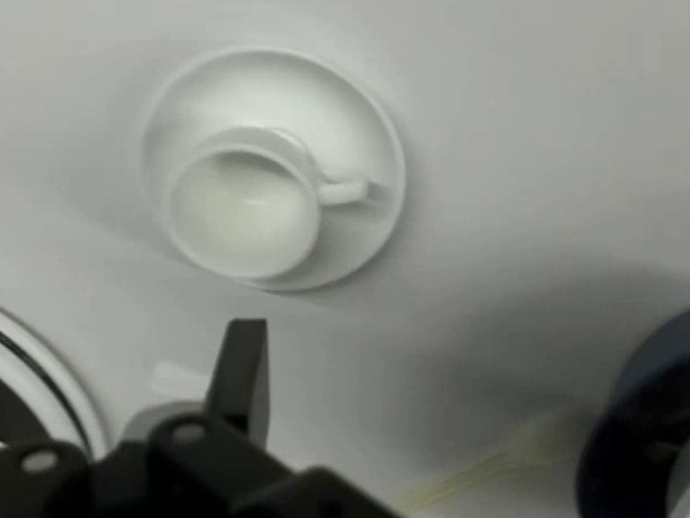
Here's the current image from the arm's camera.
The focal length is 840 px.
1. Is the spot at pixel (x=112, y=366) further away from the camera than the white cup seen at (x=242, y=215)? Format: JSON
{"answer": true}
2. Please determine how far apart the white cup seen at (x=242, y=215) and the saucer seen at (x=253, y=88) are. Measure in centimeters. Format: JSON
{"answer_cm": 5.7}
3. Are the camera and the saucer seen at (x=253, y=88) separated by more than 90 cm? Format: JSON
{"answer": false}
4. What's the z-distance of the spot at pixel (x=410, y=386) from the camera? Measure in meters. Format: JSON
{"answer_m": 0.445}
